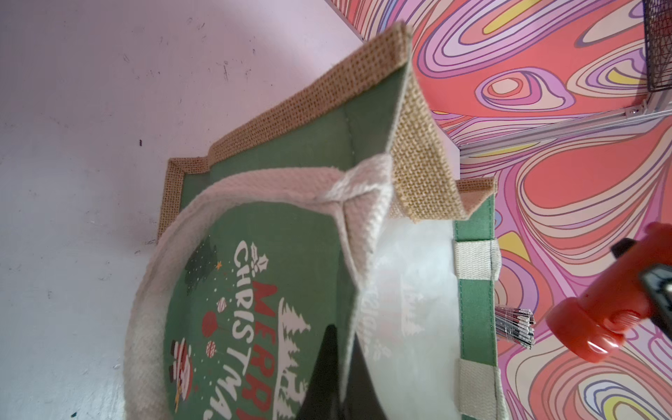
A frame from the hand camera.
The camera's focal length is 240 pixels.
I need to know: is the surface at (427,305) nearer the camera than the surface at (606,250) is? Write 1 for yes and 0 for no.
1
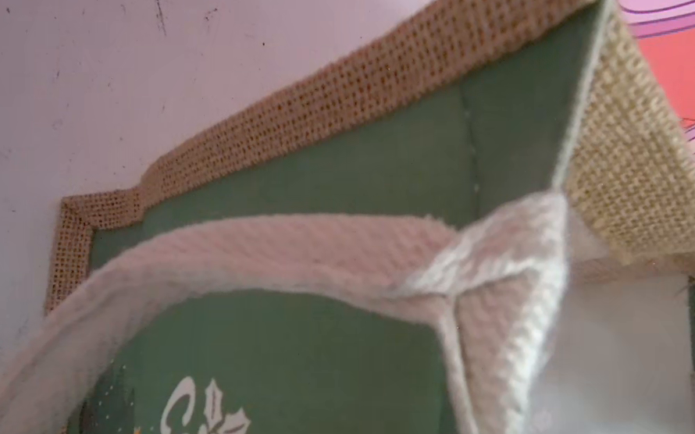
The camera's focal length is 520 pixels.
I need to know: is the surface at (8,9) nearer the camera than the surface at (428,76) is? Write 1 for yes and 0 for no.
0
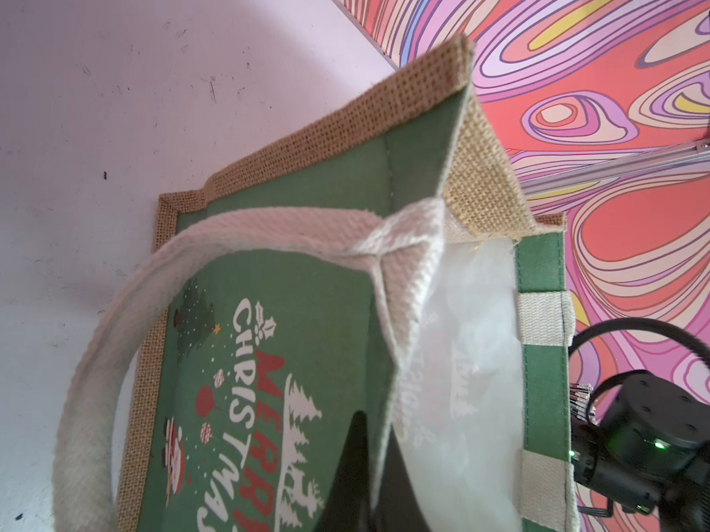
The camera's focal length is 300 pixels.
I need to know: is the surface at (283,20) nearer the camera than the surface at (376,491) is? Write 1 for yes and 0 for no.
0
